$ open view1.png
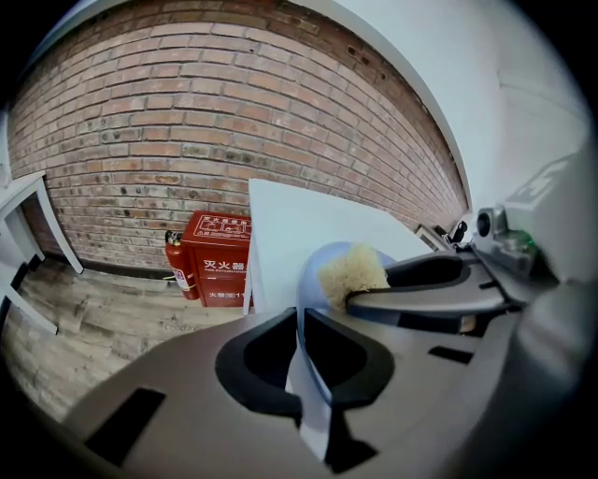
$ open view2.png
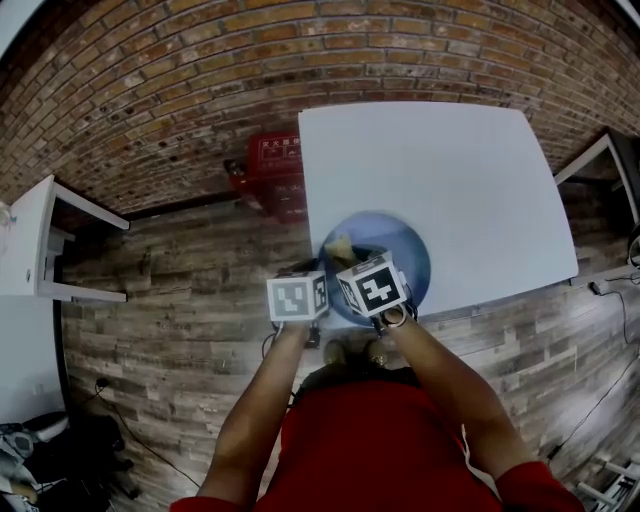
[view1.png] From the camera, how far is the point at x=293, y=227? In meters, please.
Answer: 0.283 metres
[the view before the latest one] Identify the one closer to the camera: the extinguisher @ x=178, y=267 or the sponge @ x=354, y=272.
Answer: The sponge
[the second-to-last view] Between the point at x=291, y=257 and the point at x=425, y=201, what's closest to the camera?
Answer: The point at x=291, y=257
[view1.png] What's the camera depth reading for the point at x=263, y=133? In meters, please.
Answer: 0.458 metres
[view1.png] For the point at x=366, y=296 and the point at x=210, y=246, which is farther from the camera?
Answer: The point at x=210, y=246
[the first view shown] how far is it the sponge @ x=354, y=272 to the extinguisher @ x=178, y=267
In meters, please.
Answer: 0.791 metres
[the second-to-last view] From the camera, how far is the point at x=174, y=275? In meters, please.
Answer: 0.751 metres
